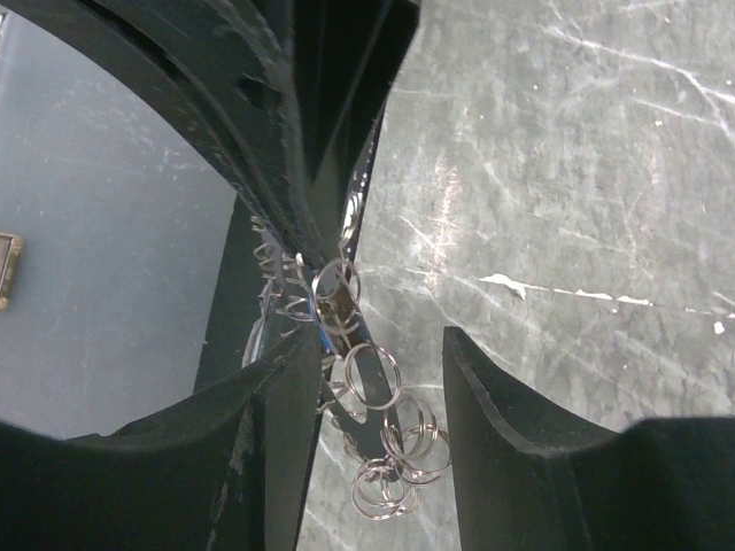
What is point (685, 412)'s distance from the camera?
29.7 centimetres

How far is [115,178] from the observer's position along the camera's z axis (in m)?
0.503

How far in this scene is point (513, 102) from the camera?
1.211 feet

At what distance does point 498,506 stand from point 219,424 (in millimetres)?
42

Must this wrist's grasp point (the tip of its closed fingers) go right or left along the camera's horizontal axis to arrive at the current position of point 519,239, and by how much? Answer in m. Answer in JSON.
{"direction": "right", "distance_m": 0.106}

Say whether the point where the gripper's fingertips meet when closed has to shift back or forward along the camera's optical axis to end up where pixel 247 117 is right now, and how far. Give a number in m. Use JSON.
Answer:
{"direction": "back", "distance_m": 0.054}

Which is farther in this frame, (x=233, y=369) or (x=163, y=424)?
(x=233, y=369)

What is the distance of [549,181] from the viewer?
35.0cm

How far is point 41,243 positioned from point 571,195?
0.511 m

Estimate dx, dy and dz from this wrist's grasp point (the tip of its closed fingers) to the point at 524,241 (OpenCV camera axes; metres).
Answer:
(0.109, -0.042, 0.201)

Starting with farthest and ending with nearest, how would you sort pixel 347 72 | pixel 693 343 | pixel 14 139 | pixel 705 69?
pixel 14 139
pixel 705 69
pixel 693 343
pixel 347 72

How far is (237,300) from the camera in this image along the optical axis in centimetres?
42.6

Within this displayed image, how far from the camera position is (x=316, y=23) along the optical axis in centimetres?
10.9

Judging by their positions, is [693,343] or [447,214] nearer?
[693,343]

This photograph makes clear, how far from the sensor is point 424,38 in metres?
0.405

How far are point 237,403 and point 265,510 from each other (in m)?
0.019

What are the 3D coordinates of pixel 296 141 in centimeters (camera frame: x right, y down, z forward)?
(-1.4, -2.7, 10.2)

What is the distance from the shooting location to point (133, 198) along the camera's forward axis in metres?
0.489

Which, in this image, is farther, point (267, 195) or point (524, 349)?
point (524, 349)

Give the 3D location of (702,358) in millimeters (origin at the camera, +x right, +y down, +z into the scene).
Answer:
(210, 52, 298)

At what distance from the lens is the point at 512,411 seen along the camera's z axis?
80 mm

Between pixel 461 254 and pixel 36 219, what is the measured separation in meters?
0.449

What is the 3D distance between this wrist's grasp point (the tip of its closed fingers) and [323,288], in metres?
0.027

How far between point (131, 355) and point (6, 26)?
452mm

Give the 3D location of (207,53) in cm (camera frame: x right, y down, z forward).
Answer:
(-2.5, -3.5, 7.9)

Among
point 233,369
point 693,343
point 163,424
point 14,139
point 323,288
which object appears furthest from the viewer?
point 14,139
